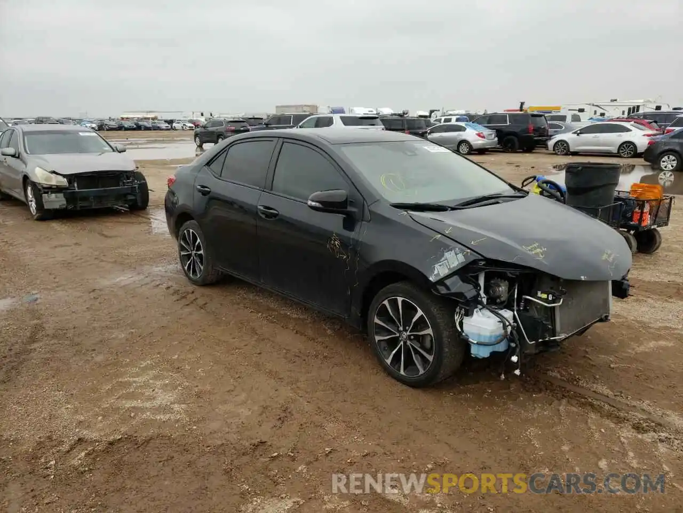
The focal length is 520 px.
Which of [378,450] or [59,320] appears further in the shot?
[59,320]

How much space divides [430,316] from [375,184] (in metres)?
1.14

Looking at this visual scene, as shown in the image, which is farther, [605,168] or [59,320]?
[605,168]

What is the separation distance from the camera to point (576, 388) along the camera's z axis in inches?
143

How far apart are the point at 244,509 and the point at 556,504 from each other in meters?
1.57

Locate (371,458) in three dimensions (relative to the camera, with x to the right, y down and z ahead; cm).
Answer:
(17, 114, 295)

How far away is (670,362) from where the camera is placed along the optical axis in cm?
403

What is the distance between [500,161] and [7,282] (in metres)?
18.3

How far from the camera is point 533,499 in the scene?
8.70ft

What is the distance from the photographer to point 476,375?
383 centimetres

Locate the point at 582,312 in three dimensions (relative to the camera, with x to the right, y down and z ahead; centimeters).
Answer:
(161, 38, 348)

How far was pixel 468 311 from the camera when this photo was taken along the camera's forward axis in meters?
3.27

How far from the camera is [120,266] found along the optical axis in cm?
664

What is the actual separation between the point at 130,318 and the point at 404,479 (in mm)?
3250

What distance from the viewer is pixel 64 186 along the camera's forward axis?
895 centimetres

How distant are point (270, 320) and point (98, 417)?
1.82 meters

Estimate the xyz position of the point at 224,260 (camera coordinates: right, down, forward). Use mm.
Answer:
(-1174, 40, 5238)

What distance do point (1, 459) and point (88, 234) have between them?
598cm

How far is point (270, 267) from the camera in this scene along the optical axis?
15.2ft

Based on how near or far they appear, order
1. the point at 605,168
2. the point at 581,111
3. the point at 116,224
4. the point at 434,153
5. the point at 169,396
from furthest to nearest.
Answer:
the point at 581,111
the point at 116,224
the point at 605,168
the point at 434,153
the point at 169,396

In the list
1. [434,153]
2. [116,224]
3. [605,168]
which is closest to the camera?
[434,153]

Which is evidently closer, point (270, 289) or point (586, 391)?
point (586, 391)

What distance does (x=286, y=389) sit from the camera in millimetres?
3691
